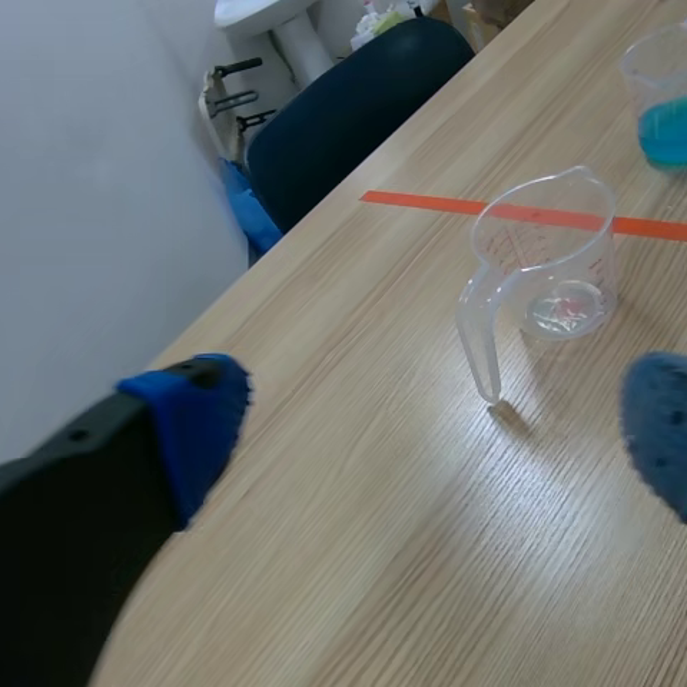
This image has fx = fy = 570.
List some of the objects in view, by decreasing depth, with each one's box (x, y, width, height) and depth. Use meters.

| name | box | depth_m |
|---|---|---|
| dark blue chair | [246, 17, 228, 216] | 0.810 |
| clear plastic measuring cup | [457, 166, 160, 238] | 0.426 |

